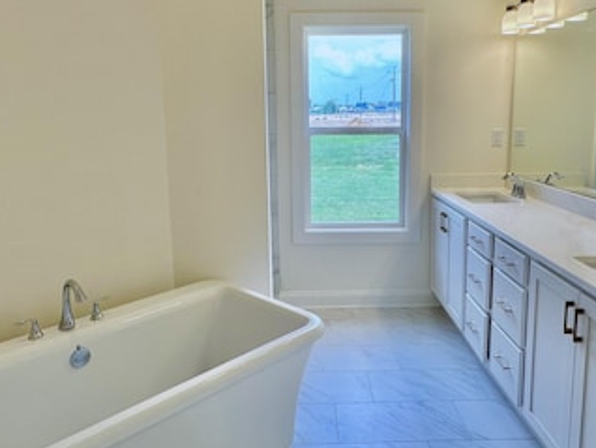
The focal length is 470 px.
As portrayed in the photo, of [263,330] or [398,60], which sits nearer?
[263,330]

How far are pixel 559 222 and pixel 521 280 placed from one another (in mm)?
580

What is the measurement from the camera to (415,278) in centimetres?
355

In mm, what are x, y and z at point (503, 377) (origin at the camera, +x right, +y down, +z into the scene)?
(986, 720, 2305)

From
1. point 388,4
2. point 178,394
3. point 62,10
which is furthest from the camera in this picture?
point 388,4

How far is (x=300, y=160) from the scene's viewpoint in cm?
336

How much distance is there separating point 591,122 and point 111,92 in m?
2.43

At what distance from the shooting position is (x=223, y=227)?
2.35 m

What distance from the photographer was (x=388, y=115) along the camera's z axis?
334cm

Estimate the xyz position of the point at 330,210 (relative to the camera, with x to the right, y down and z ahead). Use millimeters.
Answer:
(248, -118, 3507)

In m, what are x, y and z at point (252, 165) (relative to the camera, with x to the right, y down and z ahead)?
(-0.22, -0.30, 2.29)

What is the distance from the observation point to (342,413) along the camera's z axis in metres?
2.37

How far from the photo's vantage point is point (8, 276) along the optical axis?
6.30 feet

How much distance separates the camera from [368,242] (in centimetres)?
349

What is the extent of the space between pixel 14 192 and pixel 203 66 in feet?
3.14

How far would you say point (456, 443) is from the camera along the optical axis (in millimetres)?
2130

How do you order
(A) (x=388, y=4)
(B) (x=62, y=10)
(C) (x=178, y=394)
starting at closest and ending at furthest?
1. (C) (x=178, y=394)
2. (B) (x=62, y=10)
3. (A) (x=388, y=4)

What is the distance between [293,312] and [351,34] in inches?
83.6

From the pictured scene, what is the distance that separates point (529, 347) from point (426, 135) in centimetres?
172

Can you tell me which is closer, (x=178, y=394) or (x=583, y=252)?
(x=178, y=394)

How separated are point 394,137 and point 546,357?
1.90m

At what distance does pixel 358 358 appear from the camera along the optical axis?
9.33ft

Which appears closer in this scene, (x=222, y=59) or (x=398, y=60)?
(x=222, y=59)
